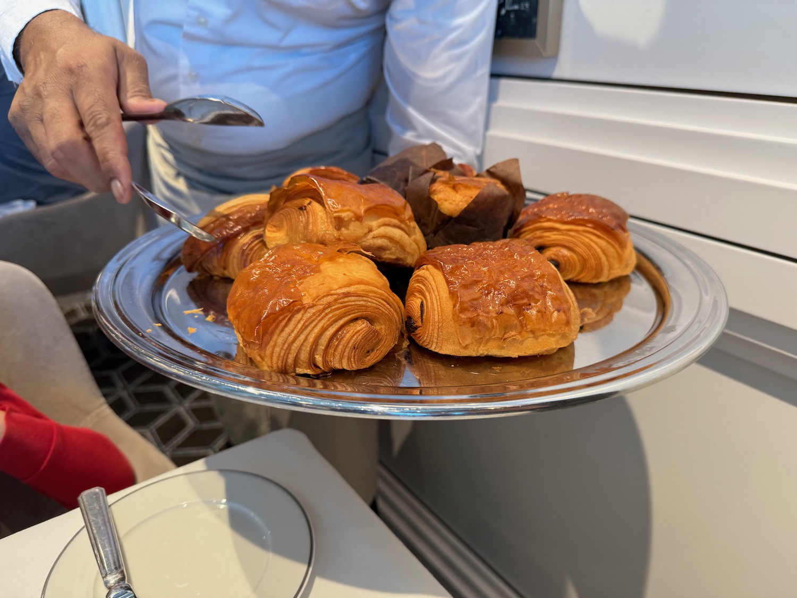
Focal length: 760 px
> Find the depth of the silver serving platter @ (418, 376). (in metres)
about 0.443 m
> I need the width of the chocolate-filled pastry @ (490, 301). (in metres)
about 0.069 m
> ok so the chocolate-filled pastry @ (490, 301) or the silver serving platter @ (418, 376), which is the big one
the silver serving platter
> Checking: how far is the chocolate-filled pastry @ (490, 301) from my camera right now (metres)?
about 0.462 m
